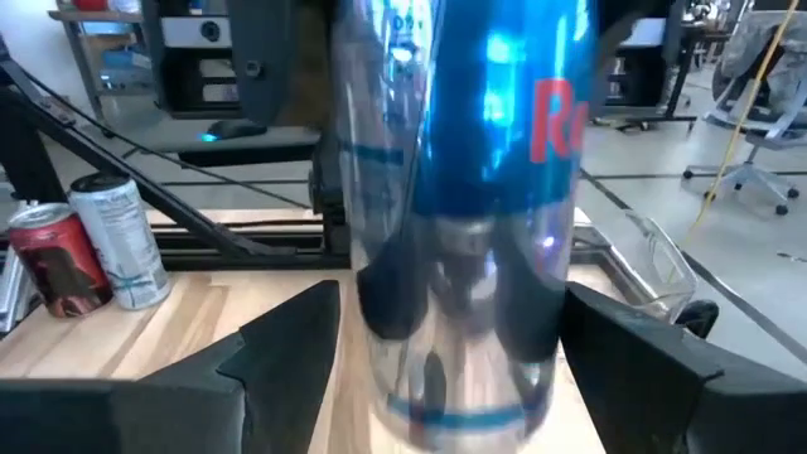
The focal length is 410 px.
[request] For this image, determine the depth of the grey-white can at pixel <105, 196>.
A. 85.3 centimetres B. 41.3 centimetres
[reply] B.
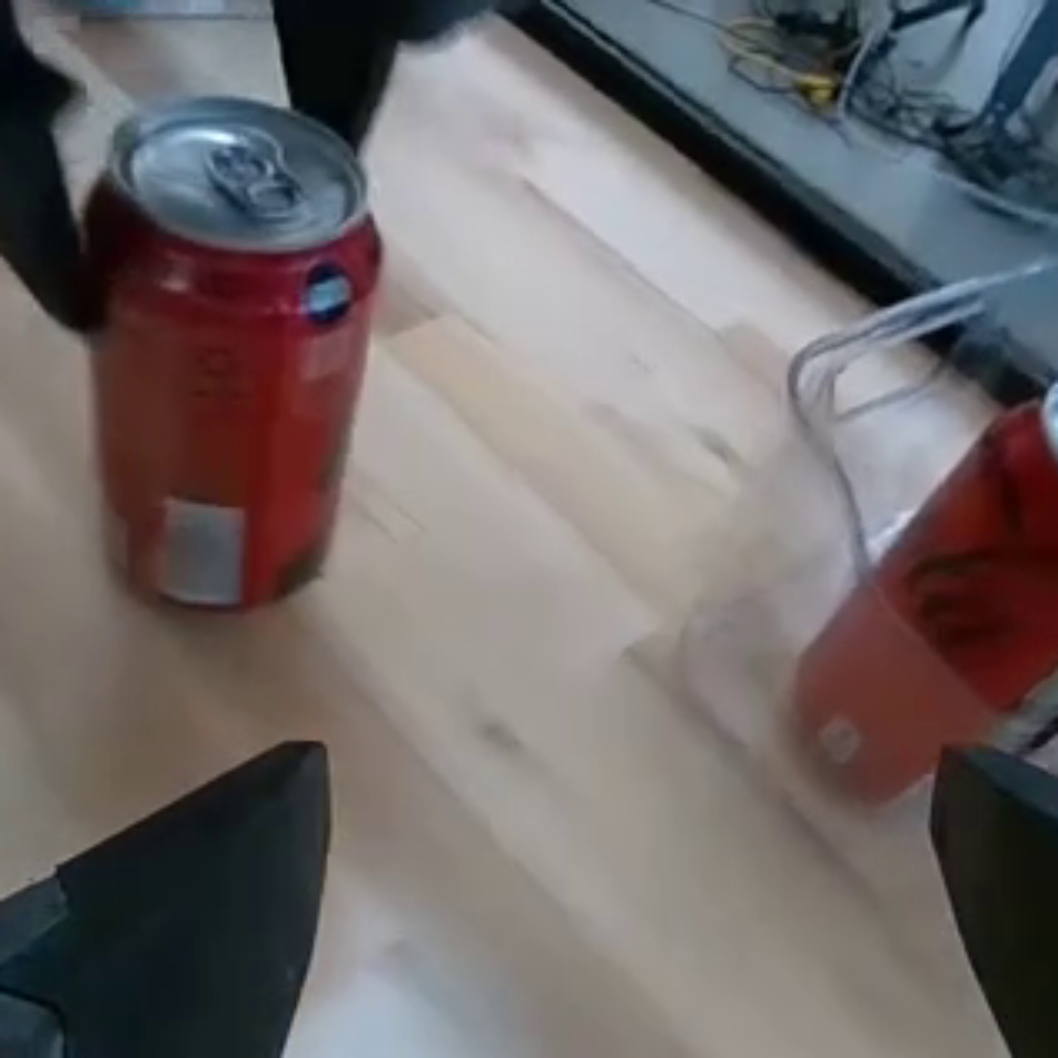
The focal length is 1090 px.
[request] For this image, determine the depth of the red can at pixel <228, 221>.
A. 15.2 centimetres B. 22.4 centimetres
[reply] B.
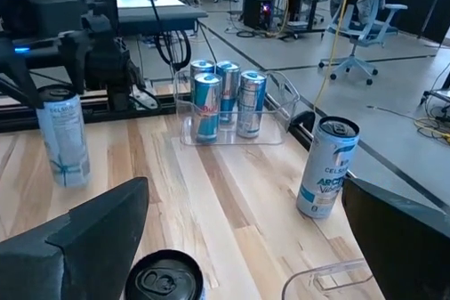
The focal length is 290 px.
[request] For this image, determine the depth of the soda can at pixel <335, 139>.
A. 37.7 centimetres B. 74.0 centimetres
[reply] A.
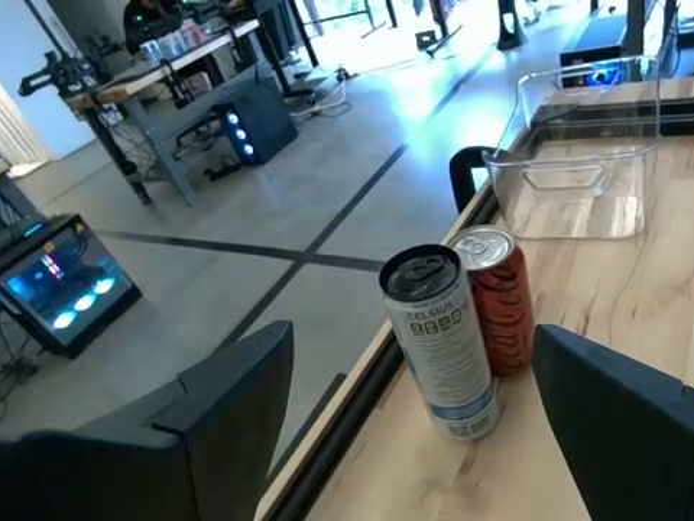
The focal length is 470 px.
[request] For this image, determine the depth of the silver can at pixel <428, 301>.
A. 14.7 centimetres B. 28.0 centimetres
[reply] B.
